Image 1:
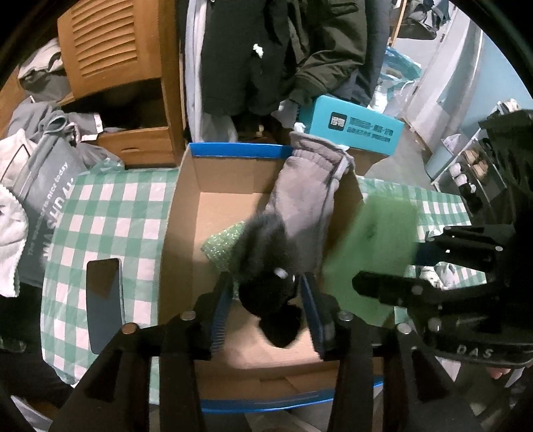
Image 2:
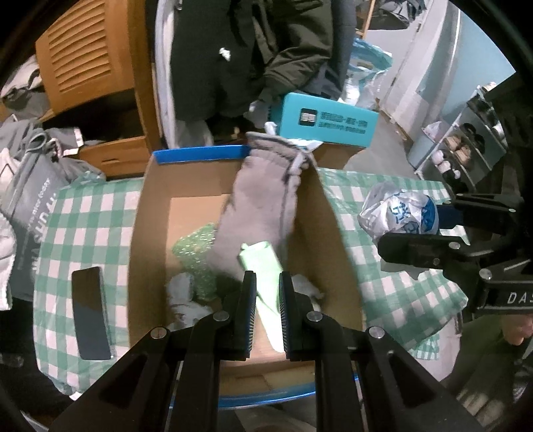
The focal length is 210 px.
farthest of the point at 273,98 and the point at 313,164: the point at 273,98
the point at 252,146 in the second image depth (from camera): 0.23 metres
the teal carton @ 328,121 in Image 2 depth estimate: 0.52 metres
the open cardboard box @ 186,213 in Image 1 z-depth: 0.26 metres
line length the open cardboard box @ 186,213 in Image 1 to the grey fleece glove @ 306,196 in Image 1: 0.16 metres
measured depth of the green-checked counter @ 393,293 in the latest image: 0.32 metres
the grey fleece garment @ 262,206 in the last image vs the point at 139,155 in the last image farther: the point at 139,155 in the last image
